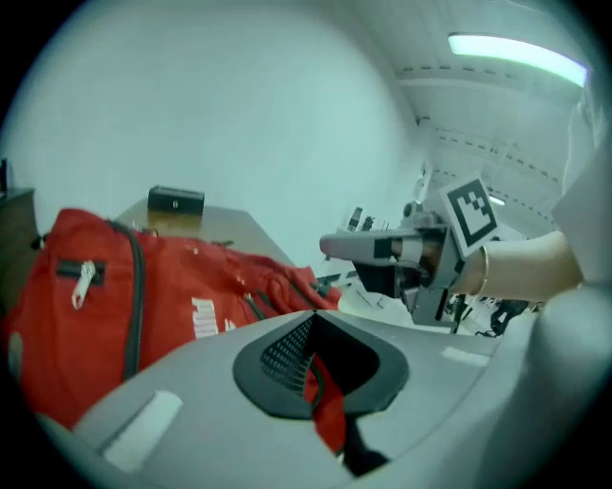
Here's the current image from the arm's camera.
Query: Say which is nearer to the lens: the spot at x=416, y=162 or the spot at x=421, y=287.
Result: spot at x=421, y=287
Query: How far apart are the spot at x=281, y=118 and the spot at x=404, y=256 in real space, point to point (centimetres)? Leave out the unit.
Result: 100.6
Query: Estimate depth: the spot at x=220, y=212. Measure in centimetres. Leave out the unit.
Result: 66.1
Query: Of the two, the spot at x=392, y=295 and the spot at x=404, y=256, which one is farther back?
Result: spot at x=392, y=295
